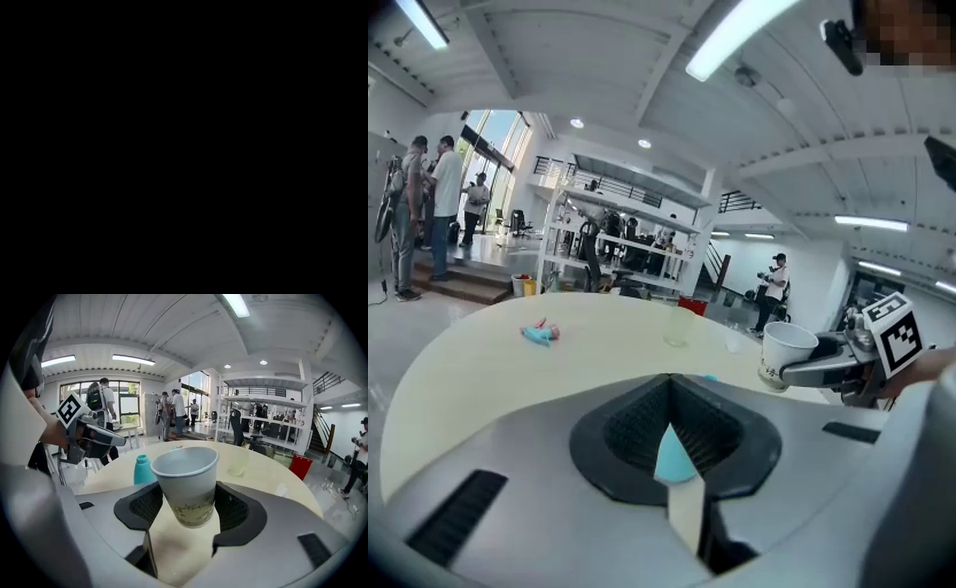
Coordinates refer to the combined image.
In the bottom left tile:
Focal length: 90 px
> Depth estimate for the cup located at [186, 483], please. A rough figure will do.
Somewhere near 7 centimetres.
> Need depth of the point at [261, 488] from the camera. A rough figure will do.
I'd estimate 24 centimetres.
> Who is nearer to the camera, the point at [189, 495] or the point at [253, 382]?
I'd say the point at [189, 495].
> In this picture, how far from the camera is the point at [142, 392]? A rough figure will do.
345 centimetres, roughly.
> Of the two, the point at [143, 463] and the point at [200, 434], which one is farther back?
The point at [200, 434] is deeper.
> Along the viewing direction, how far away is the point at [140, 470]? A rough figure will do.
I'd estimate 18 centimetres.
